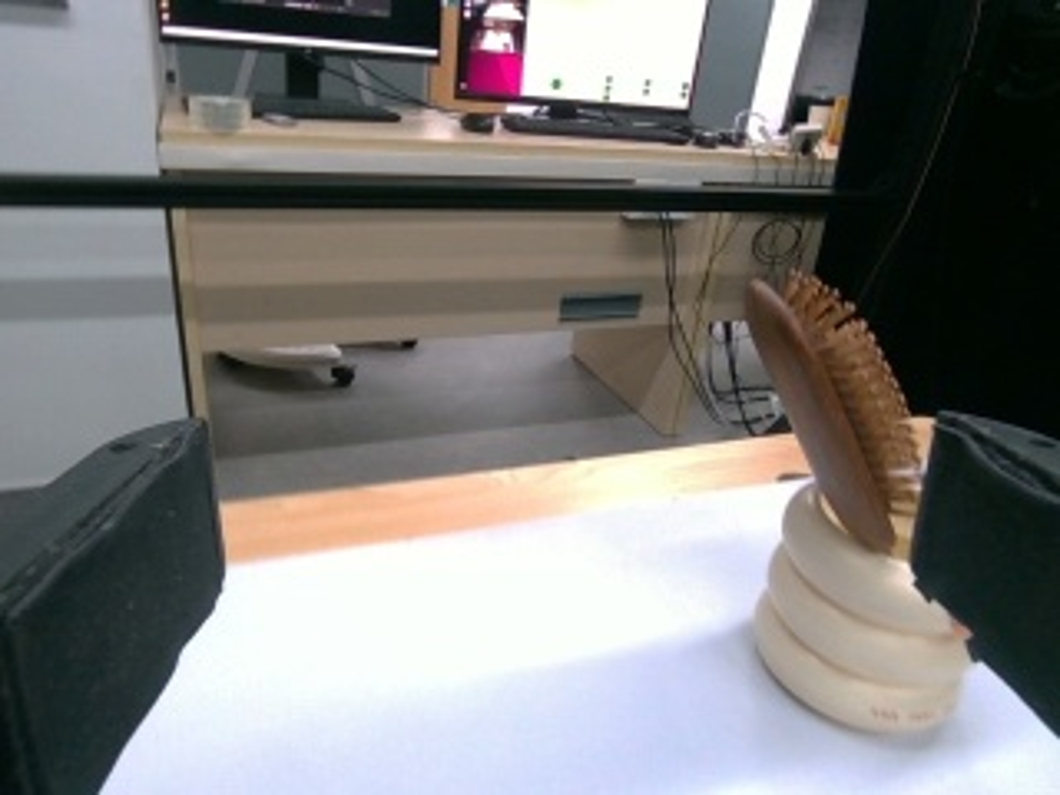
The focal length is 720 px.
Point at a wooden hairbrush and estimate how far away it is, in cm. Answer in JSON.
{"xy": [819, 349], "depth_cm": 28.6}
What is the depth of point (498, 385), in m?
2.10
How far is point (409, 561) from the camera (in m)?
0.45
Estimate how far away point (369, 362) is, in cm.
216.8
